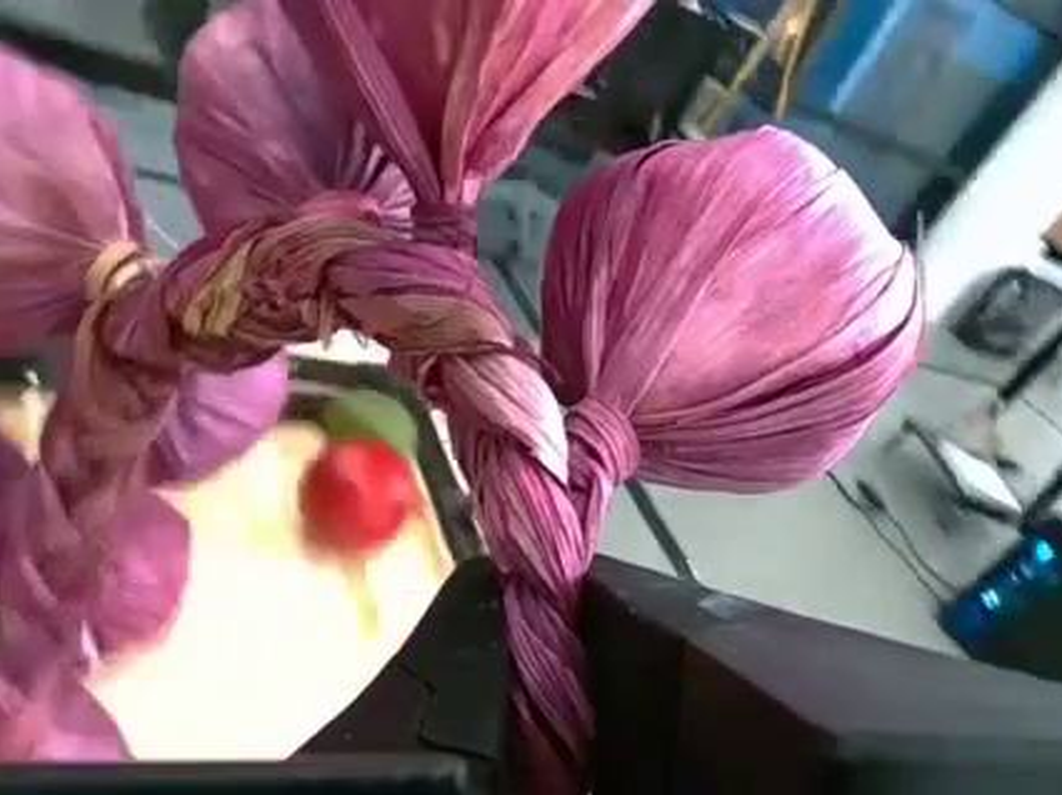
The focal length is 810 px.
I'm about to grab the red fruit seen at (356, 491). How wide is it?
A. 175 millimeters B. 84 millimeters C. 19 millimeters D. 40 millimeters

B. 84 millimeters

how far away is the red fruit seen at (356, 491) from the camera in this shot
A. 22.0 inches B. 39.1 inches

A. 22.0 inches

